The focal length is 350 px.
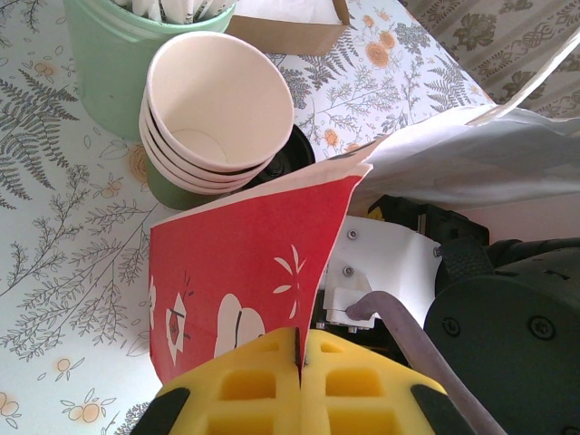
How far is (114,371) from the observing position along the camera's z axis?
0.282 meters

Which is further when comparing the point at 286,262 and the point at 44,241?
the point at 44,241

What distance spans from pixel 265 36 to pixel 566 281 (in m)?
0.386

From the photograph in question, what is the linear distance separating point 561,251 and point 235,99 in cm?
21.5

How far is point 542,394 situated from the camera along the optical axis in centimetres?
9.2

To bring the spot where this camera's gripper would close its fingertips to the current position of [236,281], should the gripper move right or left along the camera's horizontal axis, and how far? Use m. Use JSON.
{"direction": "left", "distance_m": 0.022}

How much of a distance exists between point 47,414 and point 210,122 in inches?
9.97

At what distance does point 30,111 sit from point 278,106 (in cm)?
22.7

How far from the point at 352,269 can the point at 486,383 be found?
0.086 meters

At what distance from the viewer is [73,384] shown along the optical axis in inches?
10.58

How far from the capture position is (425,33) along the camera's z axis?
1.910 ft

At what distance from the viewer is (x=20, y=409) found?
9.93 inches

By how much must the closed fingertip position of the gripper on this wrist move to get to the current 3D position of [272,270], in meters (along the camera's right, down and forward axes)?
(-0.008, -0.019, 0.011)

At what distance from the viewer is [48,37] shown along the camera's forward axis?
320mm

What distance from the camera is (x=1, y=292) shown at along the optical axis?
0.263m

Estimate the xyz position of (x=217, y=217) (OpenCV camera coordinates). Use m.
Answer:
(-0.030, 0.000, 0.142)

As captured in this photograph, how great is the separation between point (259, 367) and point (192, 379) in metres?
0.013

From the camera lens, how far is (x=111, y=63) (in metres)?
0.236

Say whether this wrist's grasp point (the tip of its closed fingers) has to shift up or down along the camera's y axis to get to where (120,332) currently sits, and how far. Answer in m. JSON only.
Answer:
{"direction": "down", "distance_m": 0.060}

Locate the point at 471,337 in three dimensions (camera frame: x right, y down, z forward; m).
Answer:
(0.053, 0.036, 0.105)

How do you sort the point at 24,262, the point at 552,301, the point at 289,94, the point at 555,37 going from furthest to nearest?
the point at 555,37
the point at 24,262
the point at 289,94
the point at 552,301

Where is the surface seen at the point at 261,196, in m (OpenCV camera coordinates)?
(-0.010, -0.007, 0.112)

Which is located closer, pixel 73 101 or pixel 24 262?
pixel 24 262

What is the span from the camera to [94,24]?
0.209 m

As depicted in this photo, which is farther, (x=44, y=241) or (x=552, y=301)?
(x=44, y=241)

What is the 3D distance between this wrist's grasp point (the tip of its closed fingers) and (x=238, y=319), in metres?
0.038

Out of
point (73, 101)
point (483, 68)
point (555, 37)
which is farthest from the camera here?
point (483, 68)
